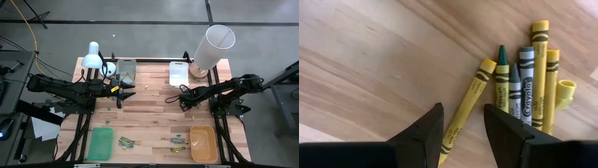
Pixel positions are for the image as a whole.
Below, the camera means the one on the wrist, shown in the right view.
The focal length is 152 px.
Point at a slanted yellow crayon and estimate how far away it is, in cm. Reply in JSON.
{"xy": [467, 105], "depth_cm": 10.7}
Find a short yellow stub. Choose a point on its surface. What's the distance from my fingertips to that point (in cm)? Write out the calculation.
Where the fingertips would meet: at (466, 109), depth ≈ 10.9 cm
Short yellow stub: at (564, 91), depth ≈ 10.6 cm
Forward = object depth - fingertip depth = 10.6 - 10.9 = -0.3 cm
Right of the fingertips ≈ 7.0 cm
Down from the fingertips ≈ -1.3 cm
Straight-line distance = √(forward² + right² + down²) = √((-0.3)² + 7.0² + (-1.3)²) = 7.1 cm
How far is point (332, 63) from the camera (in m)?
0.099
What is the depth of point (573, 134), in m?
0.123
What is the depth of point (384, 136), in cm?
11.5
